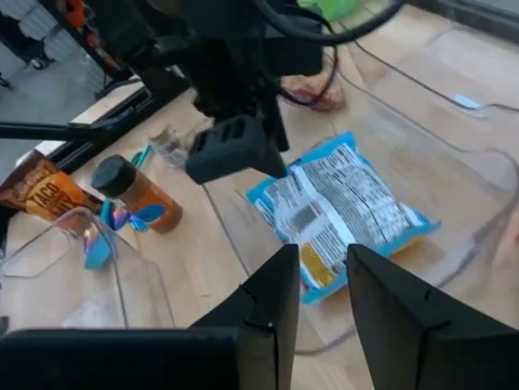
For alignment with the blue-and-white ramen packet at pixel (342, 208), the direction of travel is right.
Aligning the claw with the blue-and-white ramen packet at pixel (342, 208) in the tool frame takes 36 mm right and 58 mm down.
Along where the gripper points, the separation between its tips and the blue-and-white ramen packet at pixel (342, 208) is 180 mm.
